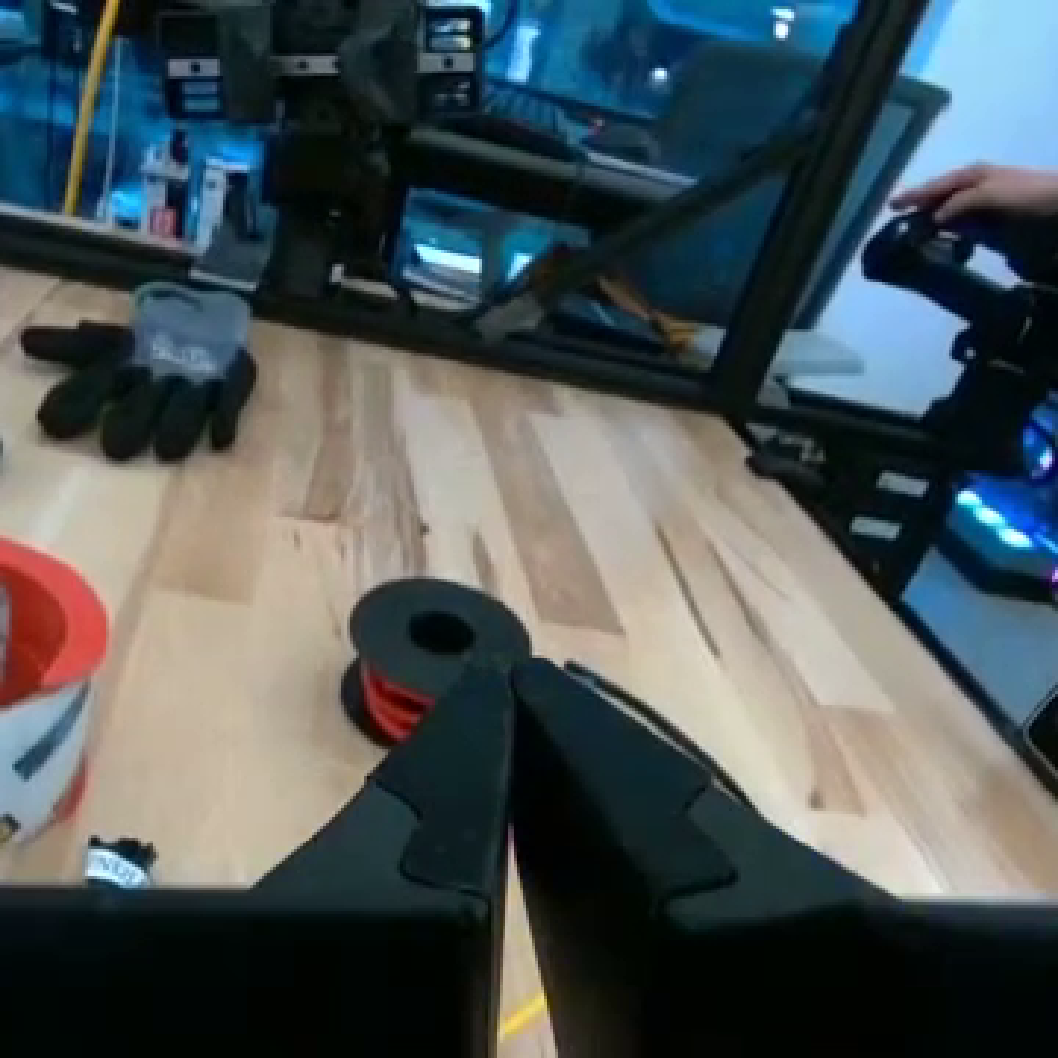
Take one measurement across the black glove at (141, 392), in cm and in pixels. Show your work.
True size ~ 11.4 cm
Opposite edges: (51, 392), (251, 392)
Size in pixels = 251 - 51 = 200 px
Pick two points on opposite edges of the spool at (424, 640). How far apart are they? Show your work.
True size ~ 7.0 cm
Opposite edges: (341, 696), (490, 596)
Size in pixels = sqrt((490 - 341)**2 + (696 - 596)**2) = 179 px
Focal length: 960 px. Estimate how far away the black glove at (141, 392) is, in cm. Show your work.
Distance from the camera = focal length * true size / size in pixels = 960 * 11.4 / 200 = 54.7 cm
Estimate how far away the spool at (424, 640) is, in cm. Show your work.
Distance from the camera = focal length * true size / size in pixels = 960 * 7.0 / 179 = 37.5 cm
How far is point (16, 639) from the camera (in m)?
0.30
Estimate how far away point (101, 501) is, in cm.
44.9
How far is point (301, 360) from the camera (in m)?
0.68
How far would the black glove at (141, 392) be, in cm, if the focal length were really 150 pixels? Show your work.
Distance from the camera = focal length * true size / size in pixels = 150 * 11.4 / 200 = 8.6 cm
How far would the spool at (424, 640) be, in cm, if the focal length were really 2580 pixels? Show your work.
Distance from the camera = focal length * true size / size in pixels = 2580 * 7.0 / 179 = 100.9 cm
